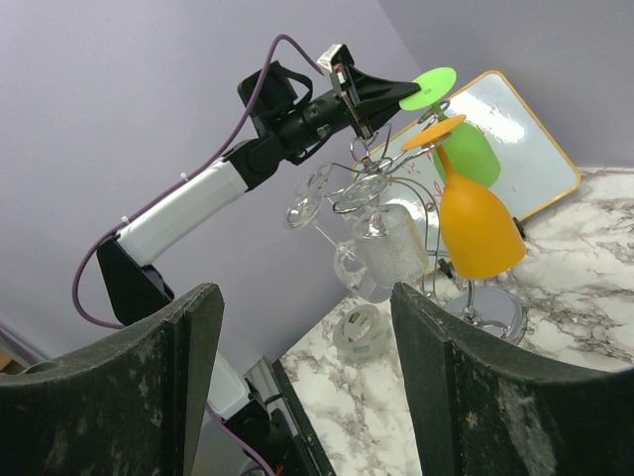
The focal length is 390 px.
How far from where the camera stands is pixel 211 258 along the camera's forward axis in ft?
2.822

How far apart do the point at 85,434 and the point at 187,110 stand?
810mm

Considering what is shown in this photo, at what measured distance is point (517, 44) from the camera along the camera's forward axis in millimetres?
683

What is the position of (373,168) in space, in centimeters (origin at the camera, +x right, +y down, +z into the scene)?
(6.8, -9.2, 49.0)

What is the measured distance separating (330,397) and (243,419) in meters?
0.175

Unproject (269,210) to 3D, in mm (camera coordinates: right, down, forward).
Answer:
(-113, -68, 883)

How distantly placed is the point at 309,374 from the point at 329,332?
4.12 inches

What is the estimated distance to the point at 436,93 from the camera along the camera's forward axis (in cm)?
47.3

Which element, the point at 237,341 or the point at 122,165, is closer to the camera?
the point at 122,165

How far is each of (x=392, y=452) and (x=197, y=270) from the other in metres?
0.537

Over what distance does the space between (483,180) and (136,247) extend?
1.517 ft

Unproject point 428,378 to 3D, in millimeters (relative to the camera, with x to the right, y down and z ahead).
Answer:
(27, 35, 97)

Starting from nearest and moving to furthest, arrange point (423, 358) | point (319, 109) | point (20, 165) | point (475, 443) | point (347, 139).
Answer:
point (475, 443) < point (423, 358) < point (319, 109) < point (20, 165) < point (347, 139)

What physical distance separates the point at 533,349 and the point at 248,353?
24.73 inches

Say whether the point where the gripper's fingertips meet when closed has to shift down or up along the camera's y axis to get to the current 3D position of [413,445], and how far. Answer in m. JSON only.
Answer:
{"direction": "down", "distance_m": 0.267}

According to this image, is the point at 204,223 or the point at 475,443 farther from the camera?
the point at 204,223

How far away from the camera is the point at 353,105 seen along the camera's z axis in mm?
510

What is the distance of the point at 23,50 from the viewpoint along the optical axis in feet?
2.209

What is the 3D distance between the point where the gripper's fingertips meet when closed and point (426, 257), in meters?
0.310

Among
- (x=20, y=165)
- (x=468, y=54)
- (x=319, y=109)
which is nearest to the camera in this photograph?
(x=319, y=109)

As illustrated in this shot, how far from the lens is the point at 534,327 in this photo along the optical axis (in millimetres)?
562

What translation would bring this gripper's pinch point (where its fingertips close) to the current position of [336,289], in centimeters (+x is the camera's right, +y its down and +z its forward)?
(4.7, 10.1, 82.9)

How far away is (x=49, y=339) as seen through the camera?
0.780 meters

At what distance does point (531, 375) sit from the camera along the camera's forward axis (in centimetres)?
6.0

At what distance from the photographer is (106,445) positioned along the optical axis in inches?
2.73

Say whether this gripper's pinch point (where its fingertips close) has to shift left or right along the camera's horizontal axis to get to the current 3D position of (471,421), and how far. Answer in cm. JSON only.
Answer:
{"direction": "right", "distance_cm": 3.3}

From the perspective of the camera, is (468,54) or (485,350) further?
(468,54)
